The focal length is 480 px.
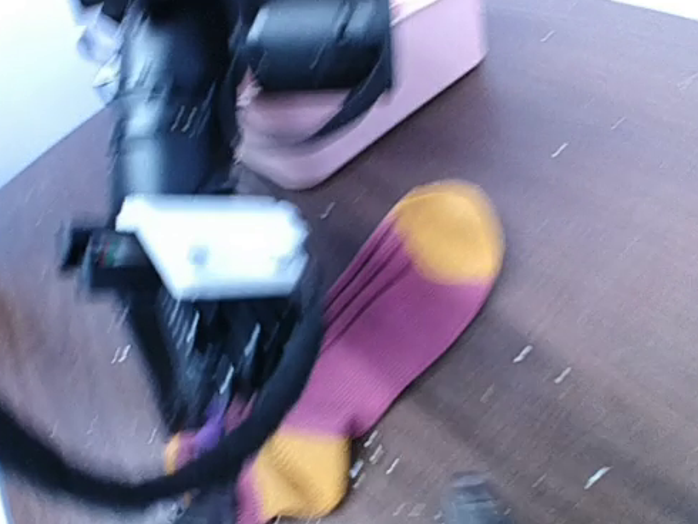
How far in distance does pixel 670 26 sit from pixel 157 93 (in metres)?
0.476

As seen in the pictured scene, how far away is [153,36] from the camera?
0.563ft

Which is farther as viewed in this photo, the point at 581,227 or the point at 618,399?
the point at 581,227

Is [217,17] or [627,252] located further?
[627,252]

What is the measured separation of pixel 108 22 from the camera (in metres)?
0.151

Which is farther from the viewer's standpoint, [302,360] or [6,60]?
[6,60]

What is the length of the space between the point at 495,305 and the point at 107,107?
62.9 cm

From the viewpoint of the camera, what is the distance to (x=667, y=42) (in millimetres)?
352

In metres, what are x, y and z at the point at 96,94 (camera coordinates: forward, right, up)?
(0.653, -0.395, 0.260)

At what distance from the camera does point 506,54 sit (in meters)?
0.398

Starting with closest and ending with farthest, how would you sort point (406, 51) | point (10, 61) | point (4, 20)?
point (406, 51) → point (4, 20) → point (10, 61)

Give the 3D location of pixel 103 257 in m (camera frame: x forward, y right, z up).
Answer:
(0.159, -0.088, 0.001)

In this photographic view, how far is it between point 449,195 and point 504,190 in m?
0.049

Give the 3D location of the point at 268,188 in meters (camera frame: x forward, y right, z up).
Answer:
(0.355, -0.060, 0.055)

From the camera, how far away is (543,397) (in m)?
0.196

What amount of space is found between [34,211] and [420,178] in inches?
17.26

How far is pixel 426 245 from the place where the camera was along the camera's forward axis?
0.257 meters

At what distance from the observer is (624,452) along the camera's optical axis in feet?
0.550

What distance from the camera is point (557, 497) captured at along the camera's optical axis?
6.53 inches

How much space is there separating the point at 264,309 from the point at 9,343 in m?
0.329

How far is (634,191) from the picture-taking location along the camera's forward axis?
25.5cm

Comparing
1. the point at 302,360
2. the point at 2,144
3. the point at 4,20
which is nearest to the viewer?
the point at 302,360
